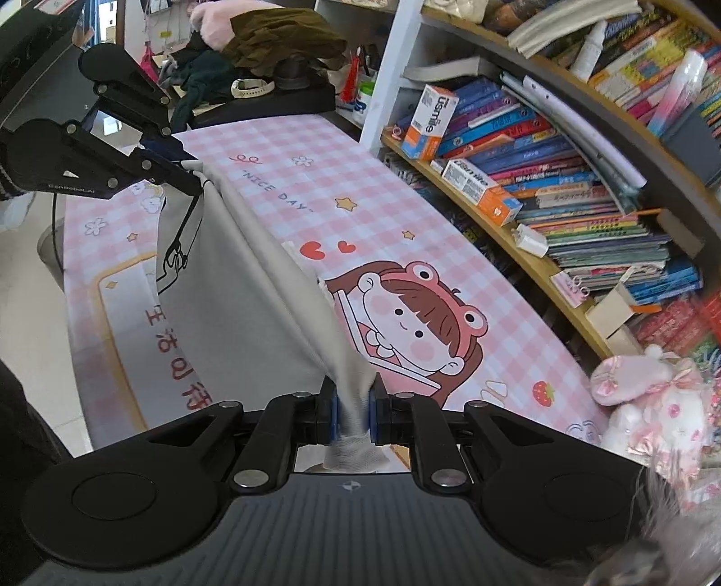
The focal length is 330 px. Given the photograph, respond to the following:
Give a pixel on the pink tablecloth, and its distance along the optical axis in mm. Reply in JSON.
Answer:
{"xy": [280, 180], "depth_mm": 509}

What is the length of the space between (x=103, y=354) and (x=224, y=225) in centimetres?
22.9

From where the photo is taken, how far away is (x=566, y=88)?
347 millimetres

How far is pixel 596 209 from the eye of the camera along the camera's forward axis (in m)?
0.405

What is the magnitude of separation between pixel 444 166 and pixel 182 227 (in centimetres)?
49.8

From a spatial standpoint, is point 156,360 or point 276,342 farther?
point 156,360

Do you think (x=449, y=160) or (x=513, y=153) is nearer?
(x=513, y=153)

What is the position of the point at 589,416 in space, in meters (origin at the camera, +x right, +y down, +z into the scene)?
(0.336, 0.162, 0.360)

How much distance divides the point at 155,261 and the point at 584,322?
599 millimetres

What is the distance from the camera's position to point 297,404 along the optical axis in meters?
0.090

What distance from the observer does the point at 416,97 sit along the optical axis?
601 millimetres

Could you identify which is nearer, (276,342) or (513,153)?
(276,342)

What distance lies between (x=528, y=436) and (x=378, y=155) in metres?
0.681

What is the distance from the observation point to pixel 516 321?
0.437 metres

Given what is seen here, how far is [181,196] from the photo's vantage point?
207mm

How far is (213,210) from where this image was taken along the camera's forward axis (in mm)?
180

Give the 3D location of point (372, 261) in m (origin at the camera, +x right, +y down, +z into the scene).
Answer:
(0.032, -0.050, 0.439)

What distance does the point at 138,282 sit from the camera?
33.4cm
